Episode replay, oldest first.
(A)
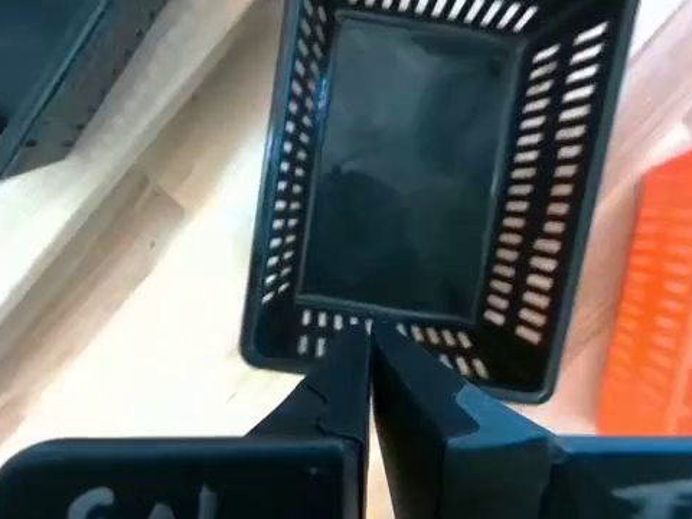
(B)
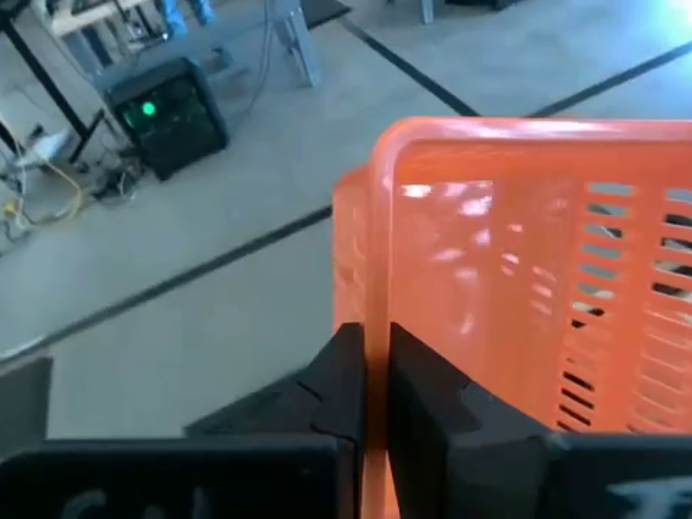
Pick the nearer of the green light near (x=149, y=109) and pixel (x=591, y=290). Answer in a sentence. From the camera's viewpoint, the closer of the green light near (x=149, y=109) and pixel (x=591, y=290) is pixel (x=591, y=290).
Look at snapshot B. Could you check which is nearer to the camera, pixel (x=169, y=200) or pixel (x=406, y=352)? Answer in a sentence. Of pixel (x=169, y=200) and pixel (x=406, y=352), the one in front from the camera's view is pixel (x=406, y=352).
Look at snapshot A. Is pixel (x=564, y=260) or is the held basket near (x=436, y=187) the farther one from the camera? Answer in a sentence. Comparing the held basket near (x=436, y=187) and pixel (x=564, y=260), the more distant object is the held basket near (x=436, y=187).
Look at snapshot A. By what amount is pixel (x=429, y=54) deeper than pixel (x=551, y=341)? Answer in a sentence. The offset in depth of pixel (x=429, y=54) relative to pixel (x=551, y=341) is 35 millimeters.
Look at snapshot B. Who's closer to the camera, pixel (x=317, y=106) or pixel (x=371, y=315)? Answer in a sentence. Comparing pixel (x=317, y=106) and pixel (x=371, y=315), the smaller distance from the camera belongs to pixel (x=371, y=315).
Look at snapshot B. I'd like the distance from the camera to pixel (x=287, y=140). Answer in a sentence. Measured from the camera, pixel (x=287, y=140) is 2626 millimeters away.
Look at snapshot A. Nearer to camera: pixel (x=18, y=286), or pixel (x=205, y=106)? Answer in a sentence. Comparing how far pixel (x=18, y=286) and pixel (x=205, y=106) are from the camera, the nearer is pixel (x=18, y=286).
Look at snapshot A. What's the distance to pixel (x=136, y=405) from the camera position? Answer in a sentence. Pixel (x=136, y=405) is at a depth of 215 millimeters.
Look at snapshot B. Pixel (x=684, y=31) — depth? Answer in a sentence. From the look of it, pixel (x=684, y=31) is 2513 millimeters from the camera.
